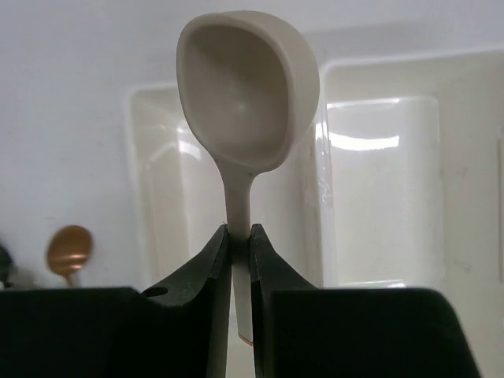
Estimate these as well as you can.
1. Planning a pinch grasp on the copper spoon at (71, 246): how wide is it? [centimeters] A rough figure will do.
Around 4 cm, I'd say.
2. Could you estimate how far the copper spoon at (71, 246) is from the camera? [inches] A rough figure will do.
13 in, roughly.
